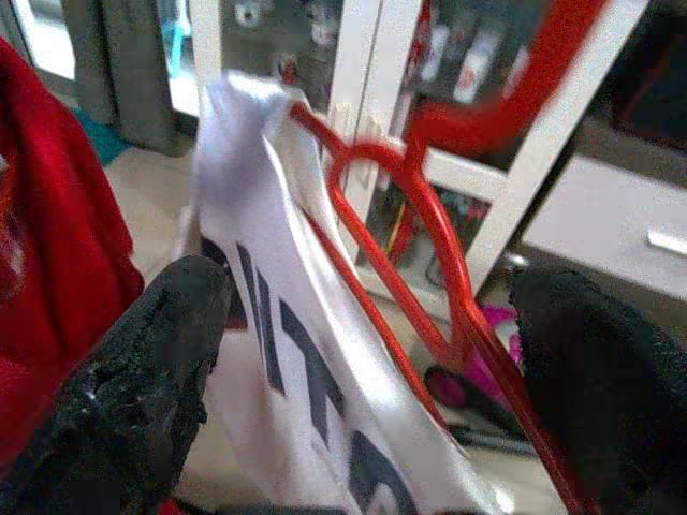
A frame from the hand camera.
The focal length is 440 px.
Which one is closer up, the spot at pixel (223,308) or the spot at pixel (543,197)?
the spot at pixel (223,308)
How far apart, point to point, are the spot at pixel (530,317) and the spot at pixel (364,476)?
about 12.7 centimetres
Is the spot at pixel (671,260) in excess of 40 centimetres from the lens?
yes
